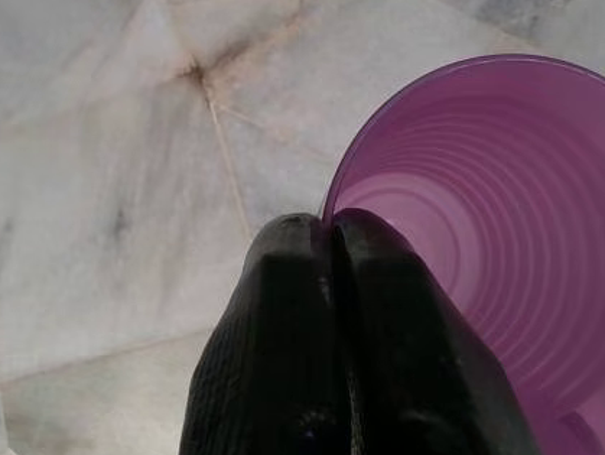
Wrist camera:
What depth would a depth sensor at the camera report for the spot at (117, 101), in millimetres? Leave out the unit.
752

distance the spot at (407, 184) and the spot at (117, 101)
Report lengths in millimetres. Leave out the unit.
667

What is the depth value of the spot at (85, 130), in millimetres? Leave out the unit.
757

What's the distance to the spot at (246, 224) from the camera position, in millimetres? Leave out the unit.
711

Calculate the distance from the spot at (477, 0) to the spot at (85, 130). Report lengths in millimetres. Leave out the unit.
518

